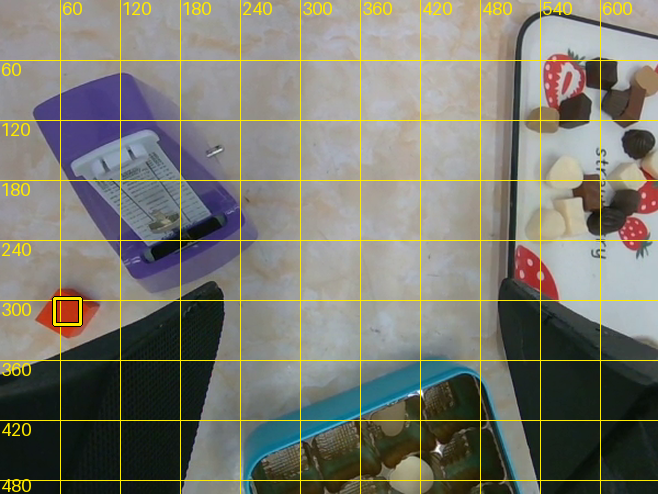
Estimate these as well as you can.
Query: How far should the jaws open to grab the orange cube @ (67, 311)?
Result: 2.9 cm.
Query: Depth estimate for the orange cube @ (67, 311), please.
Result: 32.0 cm.
